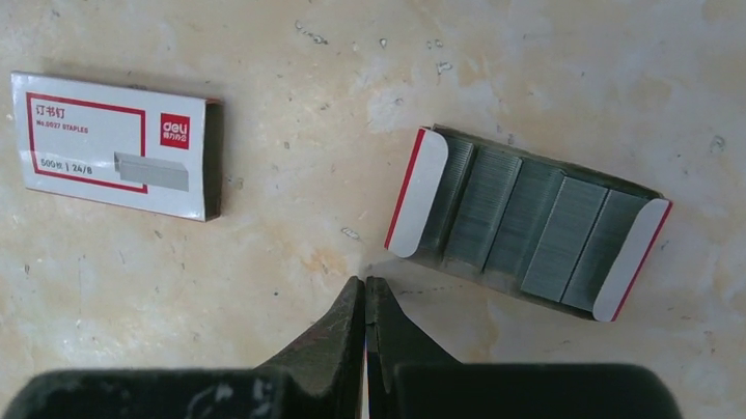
From the wrist camera, does the white box at 118,143 show up left or right of the gripper? Use a full sentence.
=> In this image, the white box at 118,143 sits on the gripper's left.
Relative to the hand, does the red label fall on the left or right? Use a full sentence.
=> Relative to the end effector, the red label falls on the left.
Report fingertip-to-grey staple strip at 158,172 range. Use a full sentence.
=> The grey staple strip at 158,172 sits 7.6 cm from the gripper's fingertips.
Forward distance along the approach axis, fingertips to the red label? Use a full sentence.
=> The approach depth from the fingertips to the red label is about 3.1 cm.
From the tips of the fingers, how far forward along the approach axis is the white box at 118,143? Use a full sentence.
=> The fingertips would come level with the white box at 118,143 after a forward move of 3.0 cm.
